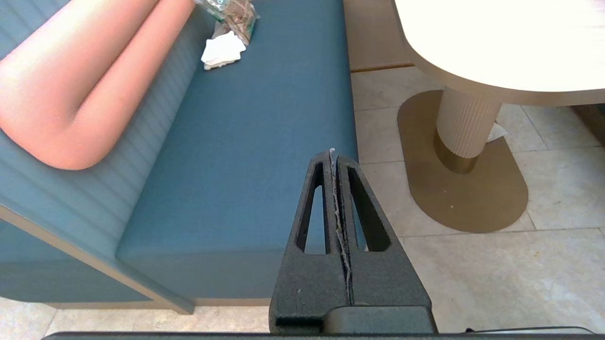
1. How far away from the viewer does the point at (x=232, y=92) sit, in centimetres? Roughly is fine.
95
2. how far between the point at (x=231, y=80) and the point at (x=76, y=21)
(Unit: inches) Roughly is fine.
18
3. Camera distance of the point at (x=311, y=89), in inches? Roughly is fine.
35
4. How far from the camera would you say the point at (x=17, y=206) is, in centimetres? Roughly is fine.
53
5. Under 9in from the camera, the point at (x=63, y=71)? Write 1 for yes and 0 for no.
0
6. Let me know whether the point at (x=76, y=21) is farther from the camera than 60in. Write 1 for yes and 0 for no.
0
